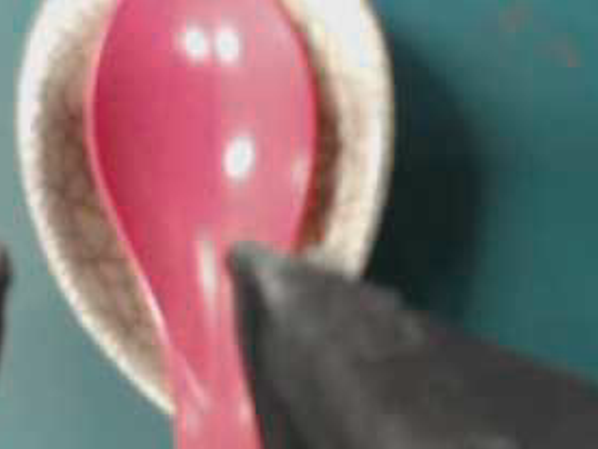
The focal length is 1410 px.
Q: depth of the point at <510, 209>
A: 0.255 m
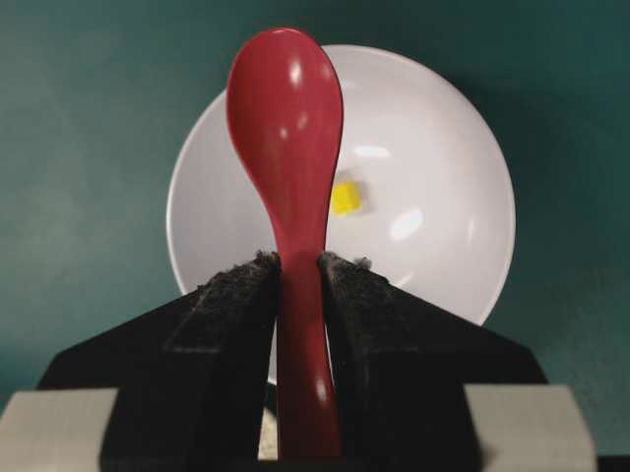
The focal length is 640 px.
Q: depth of the point at <595, 197>
A: 0.318 m
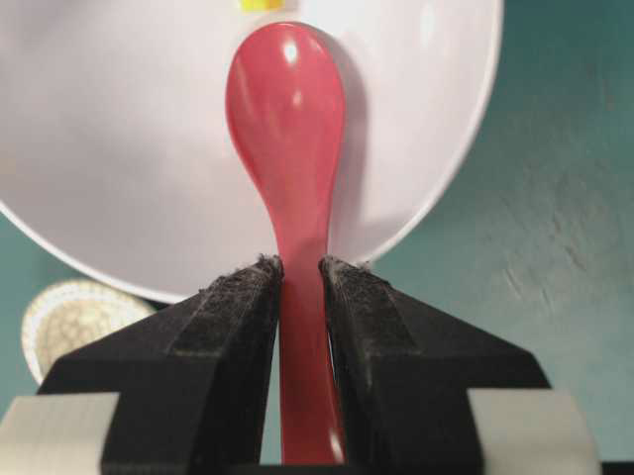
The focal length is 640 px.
Q: depth of the point at <422, 74>
A: 0.166 m
